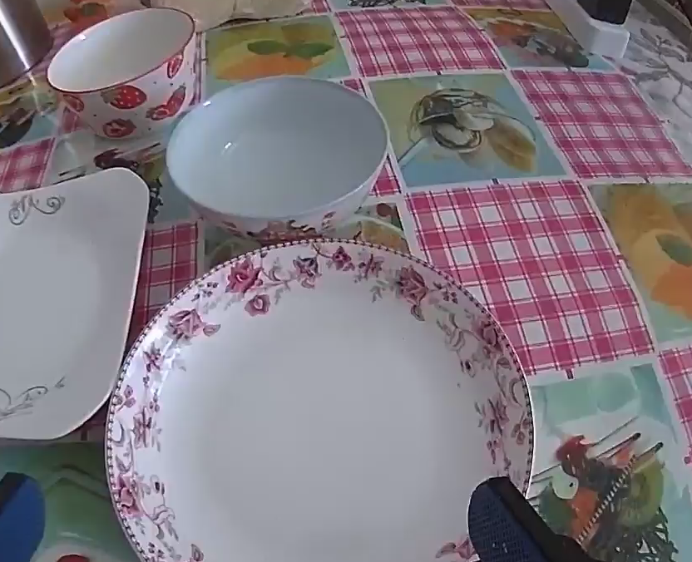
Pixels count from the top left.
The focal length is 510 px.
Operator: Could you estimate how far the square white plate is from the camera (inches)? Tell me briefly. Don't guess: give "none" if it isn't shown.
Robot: Approximately 10 inches.
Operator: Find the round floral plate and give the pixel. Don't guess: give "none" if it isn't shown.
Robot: (323, 437)
